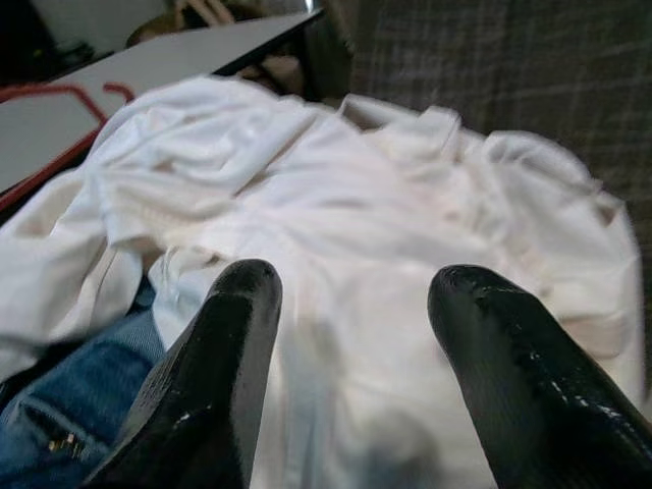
From the lens, the spot at (x=207, y=336) is about 6.8 cm away.
From the lens, the spot at (x=484, y=417) is about 7.9 cm away.
Judging by eye, the spot at (x=296, y=105) is 24.9 cm from the camera.
